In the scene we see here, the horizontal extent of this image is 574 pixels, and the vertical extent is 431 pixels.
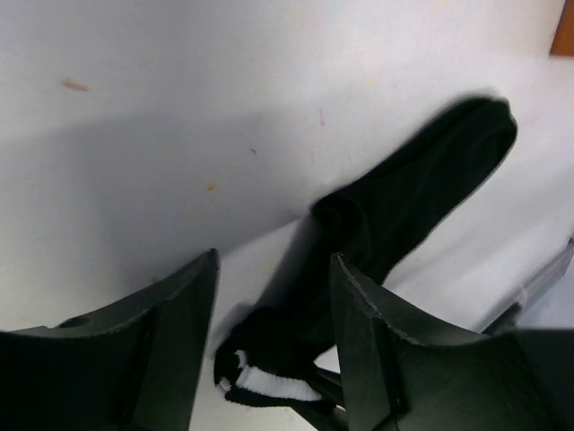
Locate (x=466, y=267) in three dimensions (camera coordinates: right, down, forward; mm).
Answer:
(177, 48, 340)

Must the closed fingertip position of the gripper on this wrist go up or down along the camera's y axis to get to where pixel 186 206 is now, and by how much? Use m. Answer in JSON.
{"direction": "up", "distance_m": 0.022}

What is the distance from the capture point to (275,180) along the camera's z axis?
6.09 inches

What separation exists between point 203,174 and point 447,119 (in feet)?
0.504

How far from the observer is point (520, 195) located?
345mm

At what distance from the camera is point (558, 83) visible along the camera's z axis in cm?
28.4

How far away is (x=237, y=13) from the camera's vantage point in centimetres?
11.5

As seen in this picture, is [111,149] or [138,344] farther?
[111,149]

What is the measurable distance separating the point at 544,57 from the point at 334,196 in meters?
0.208

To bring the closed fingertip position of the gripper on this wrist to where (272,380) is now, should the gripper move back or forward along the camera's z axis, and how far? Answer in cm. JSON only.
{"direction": "forward", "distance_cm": 2.2}

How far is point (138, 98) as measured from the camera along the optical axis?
0.109 m

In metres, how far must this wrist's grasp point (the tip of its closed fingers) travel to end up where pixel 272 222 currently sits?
0.022

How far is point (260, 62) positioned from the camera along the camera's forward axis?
0.127 metres

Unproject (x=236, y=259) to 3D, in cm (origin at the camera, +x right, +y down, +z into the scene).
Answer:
(-2.3, 1.9, 16.1)

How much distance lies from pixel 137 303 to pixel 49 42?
72 mm

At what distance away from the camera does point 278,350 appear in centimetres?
17.9

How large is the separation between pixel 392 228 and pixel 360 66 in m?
0.093

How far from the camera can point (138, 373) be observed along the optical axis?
75 millimetres

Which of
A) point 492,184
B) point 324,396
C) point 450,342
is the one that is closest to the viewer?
point 450,342

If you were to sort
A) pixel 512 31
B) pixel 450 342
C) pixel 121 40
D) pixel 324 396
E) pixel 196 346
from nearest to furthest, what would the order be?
pixel 450 342
pixel 121 40
pixel 196 346
pixel 324 396
pixel 512 31

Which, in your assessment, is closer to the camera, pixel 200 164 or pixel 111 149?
pixel 111 149

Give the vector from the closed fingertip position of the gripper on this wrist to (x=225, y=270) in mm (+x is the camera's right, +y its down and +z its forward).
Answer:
(-21, 6, 11)

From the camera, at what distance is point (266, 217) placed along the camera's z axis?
161 mm

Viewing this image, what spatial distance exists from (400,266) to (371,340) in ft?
0.633

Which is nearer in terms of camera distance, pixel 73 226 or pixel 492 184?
pixel 73 226

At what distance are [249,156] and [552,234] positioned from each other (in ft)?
1.709

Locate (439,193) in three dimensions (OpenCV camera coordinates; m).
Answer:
(0.096, -0.015, 0.218)
